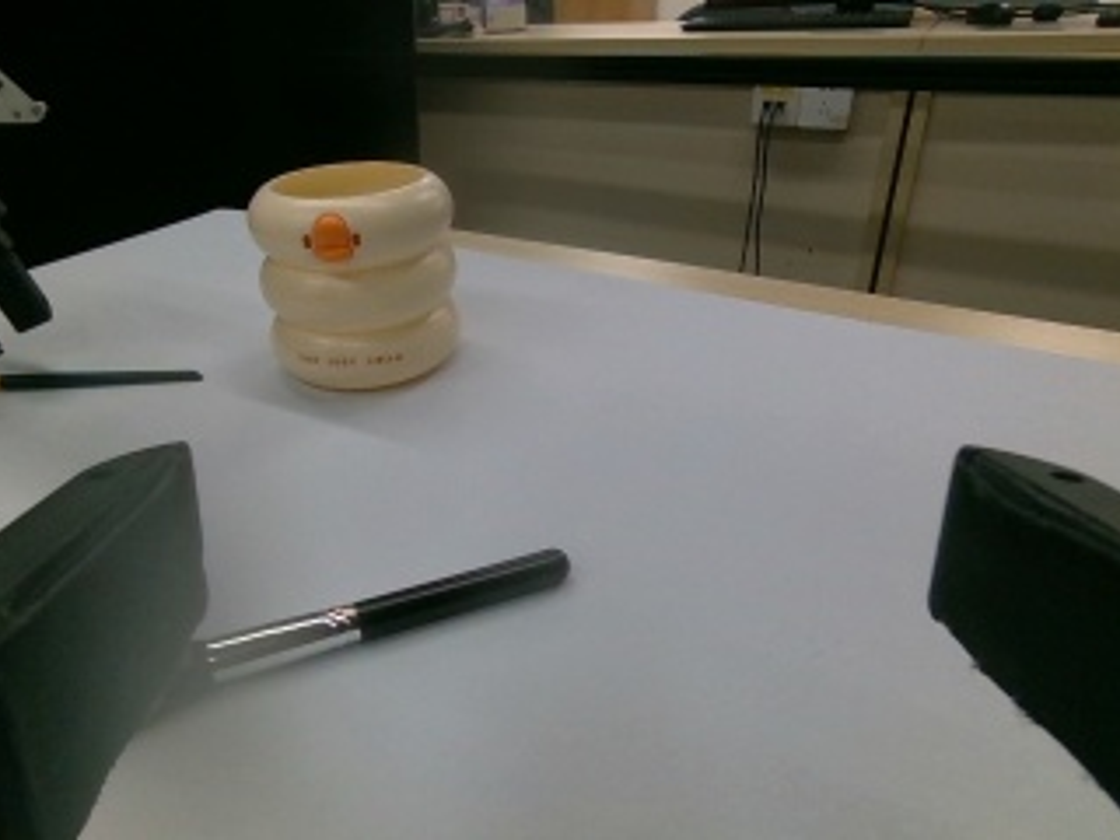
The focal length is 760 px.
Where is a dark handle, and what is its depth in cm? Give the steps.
Location: (400, 610)
Endpoints: (358, 622), (567, 565)
Span in pixels = √((567 − 358)² + (622 − 565)²) = 217 px
Actual span ≈ 7.2 cm
Depth = focal length × actual span / span in pixels = 760 × 7.2 / 217 = 25.2 cm
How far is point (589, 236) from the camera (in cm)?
171.1
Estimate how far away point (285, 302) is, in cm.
37.7
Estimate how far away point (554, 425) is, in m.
0.357
